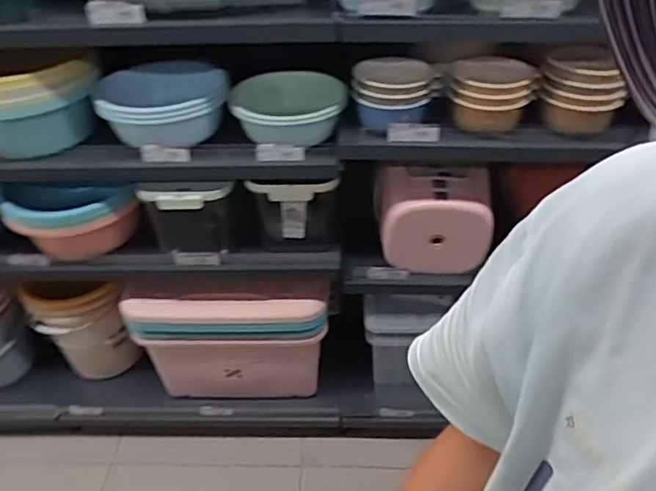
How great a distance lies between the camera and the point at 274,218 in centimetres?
145.7

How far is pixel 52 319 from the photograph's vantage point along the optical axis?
168.0 cm

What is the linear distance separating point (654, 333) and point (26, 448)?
206.5 cm

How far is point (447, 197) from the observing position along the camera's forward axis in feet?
4.318

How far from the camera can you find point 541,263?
315mm

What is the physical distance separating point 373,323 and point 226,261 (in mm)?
447

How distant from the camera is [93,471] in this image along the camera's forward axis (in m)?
1.824

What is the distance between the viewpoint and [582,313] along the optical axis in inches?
11.51

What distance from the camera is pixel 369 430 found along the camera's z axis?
1.812m

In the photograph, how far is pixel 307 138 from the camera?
1.214 m

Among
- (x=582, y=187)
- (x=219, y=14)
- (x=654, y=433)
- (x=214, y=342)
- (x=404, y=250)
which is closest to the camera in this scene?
(x=654, y=433)

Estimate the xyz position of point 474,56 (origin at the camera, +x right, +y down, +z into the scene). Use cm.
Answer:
(31.8, -41.1, 121.9)

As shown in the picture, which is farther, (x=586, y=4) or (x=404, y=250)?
(x=404, y=250)

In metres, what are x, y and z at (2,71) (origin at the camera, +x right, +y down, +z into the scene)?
(-0.699, -0.375, 1.205)

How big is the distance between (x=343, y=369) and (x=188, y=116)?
978 millimetres

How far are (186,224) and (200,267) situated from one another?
133mm

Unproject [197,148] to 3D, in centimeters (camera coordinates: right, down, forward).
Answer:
(-28.6, -21.4, 123.3)

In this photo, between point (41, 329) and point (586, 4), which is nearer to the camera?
point (586, 4)

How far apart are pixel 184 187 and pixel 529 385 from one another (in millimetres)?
1083

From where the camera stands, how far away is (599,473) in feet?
0.950

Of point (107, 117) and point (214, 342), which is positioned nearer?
point (107, 117)

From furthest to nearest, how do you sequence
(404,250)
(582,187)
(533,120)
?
(404,250) > (533,120) > (582,187)

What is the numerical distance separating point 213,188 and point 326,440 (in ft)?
3.203
